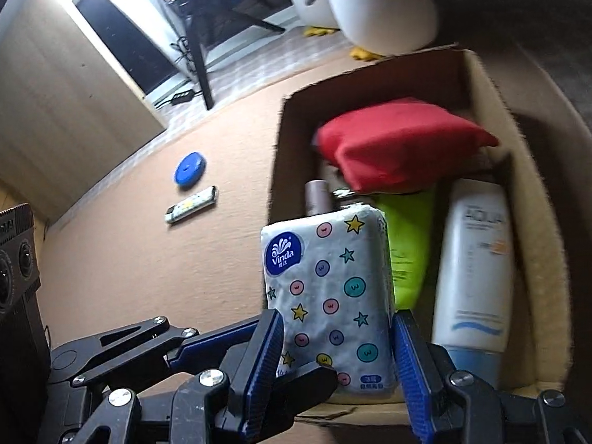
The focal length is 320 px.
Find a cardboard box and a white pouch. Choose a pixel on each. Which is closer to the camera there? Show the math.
Cardboard box: pixel (449, 77), depth ≈ 24.0 cm
White pouch: pixel (327, 265), depth ≈ 12.1 cm
Comparison: 12.1 < 24.0
Closer to the camera: white pouch
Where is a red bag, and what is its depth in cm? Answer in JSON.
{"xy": [401, 145], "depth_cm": 19.1}
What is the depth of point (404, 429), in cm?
18.4
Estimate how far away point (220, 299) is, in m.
0.290
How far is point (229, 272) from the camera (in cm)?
29.8
